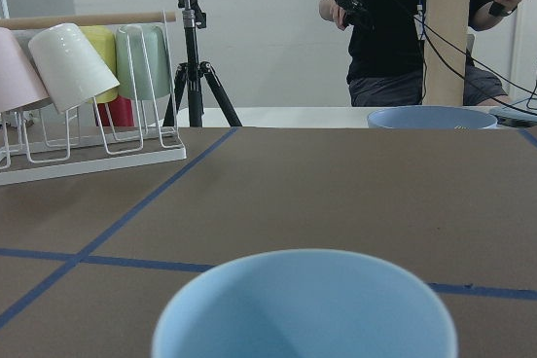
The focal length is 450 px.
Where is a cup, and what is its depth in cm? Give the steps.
Location: (141, 43)
Edge pixels: (141, 24), (144, 100)
Apparent size = sqrt((144 - 141)**2 + (100 - 24)**2) = 76 px
True size ~ 9.2 cm
Distance from the camera = focal length * true size / apparent size = 450 * 9.2 / 76 = 54.5 cm
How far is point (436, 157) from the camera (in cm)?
51.6
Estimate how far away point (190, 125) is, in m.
0.830
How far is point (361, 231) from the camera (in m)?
0.353
